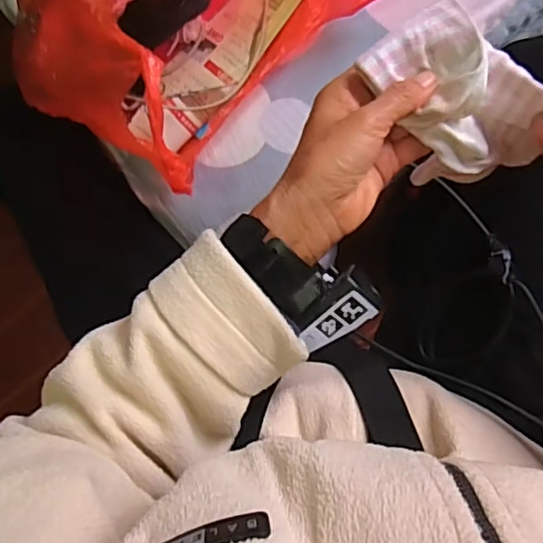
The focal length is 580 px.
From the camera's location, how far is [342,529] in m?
0.200

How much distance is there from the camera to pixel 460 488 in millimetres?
213

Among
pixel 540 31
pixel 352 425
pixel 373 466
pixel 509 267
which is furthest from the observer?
pixel 540 31

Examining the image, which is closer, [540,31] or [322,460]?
[322,460]

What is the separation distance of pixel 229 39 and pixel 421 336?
0.305 meters

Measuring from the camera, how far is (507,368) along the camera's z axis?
1.514 feet

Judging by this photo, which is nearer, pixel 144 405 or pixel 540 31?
pixel 144 405

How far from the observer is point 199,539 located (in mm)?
195

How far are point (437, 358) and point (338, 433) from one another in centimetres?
16.7

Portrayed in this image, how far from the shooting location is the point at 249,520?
0.198m

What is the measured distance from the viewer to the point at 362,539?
194 millimetres

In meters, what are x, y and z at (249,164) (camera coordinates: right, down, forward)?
(-0.019, -0.092, 0.487)

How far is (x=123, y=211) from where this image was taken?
54.2 cm

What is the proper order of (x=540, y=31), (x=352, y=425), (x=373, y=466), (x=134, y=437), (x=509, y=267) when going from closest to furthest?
(x=373, y=466) → (x=134, y=437) → (x=352, y=425) → (x=509, y=267) → (x=540, y=31)

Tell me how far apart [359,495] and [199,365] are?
4.90 inches

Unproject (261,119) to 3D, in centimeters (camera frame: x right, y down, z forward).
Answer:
(-0.9, -13.2, 48.8)

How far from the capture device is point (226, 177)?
0.492 meters

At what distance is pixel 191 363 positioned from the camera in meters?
0.307

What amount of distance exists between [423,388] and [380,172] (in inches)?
5.82

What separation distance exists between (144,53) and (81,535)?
260mm

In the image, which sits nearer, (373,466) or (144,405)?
(373,466)

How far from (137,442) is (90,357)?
0.053 m

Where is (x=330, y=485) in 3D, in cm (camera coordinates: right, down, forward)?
(2.1, 7.7, 21.6)
